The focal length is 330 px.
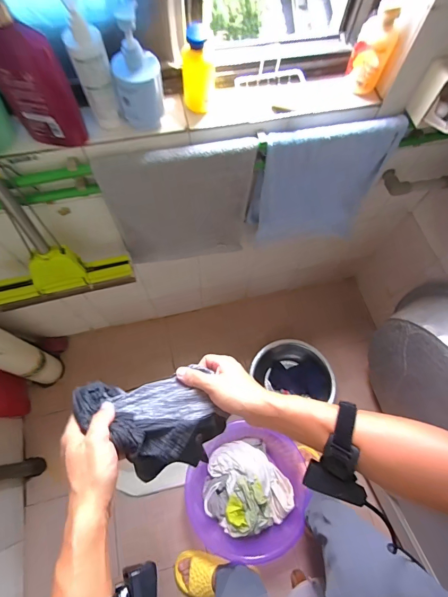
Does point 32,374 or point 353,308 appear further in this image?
point 353,308

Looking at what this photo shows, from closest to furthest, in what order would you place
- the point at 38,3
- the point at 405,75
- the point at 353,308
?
the point at 38,3
the point at 405,75
the point at 353,308

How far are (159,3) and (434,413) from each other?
3.700ft

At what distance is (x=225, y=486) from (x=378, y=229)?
108.7 cm

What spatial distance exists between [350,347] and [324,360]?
244mm

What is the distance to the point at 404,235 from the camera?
1161 mm

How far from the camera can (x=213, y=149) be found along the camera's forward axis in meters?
0.644

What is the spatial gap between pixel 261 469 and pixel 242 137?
3.488 feet

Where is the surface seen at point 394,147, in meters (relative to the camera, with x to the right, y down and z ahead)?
(0.381, -0.339, 0.743)

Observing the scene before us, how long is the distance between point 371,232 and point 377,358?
478 millimetres

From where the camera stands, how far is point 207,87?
596mm

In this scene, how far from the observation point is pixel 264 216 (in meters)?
0.876

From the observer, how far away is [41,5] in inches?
19.79

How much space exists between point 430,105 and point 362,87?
5.20 inches

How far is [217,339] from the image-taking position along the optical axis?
60.27 inches

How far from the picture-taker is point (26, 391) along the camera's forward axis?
4.146 feet

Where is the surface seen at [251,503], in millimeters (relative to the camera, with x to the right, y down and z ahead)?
(90, 680, 1095)

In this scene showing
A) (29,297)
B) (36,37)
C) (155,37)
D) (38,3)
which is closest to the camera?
(36,37)

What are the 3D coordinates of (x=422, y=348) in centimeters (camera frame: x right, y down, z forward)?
(56.2, 14.1, 93.9)

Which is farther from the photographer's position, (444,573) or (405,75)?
(444,573)

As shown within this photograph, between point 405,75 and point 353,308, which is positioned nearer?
point 405,75

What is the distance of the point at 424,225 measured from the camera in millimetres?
1061

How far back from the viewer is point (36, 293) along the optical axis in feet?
2.643
